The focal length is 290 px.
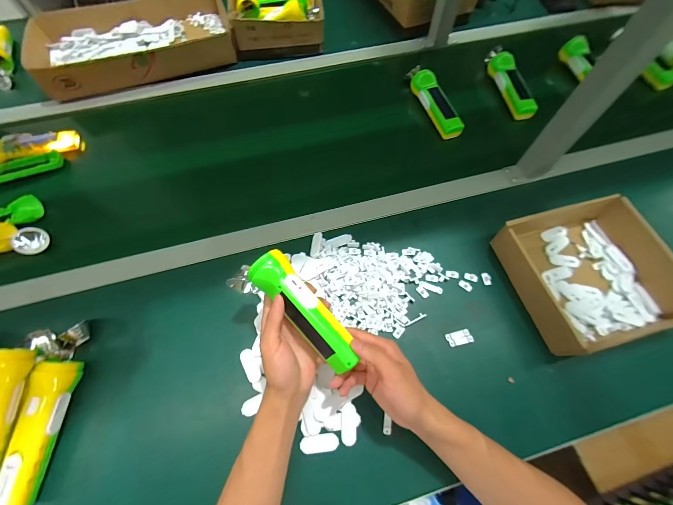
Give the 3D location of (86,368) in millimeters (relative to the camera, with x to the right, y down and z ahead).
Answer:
(-363, 168, 424)

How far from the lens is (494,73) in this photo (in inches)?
26.06

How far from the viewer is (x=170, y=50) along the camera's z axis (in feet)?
2.109

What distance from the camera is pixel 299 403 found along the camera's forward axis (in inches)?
13.74

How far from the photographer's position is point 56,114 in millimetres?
679

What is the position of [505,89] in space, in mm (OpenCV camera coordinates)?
(373, -359, 643)

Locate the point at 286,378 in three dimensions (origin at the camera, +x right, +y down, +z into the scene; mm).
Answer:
(-57, 143, 332)

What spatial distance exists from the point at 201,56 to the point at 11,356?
0.672 metres

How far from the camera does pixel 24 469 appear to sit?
1.156ft

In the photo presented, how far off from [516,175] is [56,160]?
0.908 metres

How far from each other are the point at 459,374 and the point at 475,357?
0.035m

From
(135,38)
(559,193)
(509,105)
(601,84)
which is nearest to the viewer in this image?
(601,84)

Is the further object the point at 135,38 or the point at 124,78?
the point at 135,38

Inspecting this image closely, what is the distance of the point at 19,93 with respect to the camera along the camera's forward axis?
710 mm

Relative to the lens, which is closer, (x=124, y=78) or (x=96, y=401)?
(x=96, y=401)

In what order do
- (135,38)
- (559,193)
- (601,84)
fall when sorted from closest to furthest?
(601,84) < (559,193) < (135,38)

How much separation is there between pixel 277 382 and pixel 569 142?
0.562m

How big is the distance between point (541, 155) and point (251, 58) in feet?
2.235

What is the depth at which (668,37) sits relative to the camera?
1.071 ft

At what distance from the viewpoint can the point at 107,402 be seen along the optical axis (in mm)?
409

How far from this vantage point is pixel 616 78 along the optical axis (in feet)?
1.238

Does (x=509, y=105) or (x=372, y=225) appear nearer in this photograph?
(x=372, y=225)

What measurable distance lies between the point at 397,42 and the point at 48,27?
849 mm
